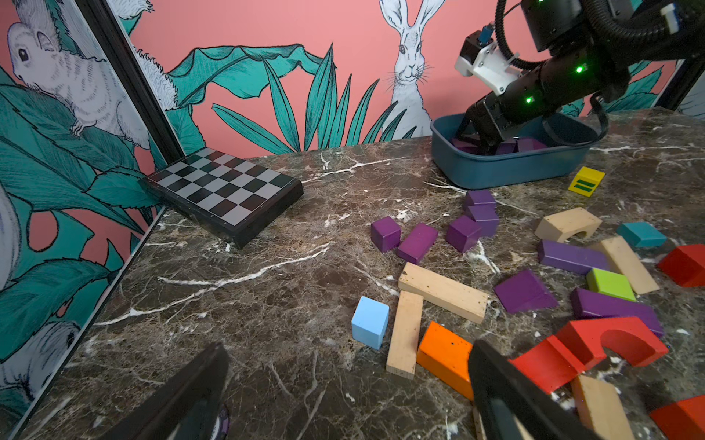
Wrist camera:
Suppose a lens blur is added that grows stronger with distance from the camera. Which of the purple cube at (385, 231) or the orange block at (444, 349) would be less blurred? the orange block
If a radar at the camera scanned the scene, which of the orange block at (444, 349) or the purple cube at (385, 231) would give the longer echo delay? the purple cube
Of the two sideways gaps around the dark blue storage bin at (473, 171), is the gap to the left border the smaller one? no
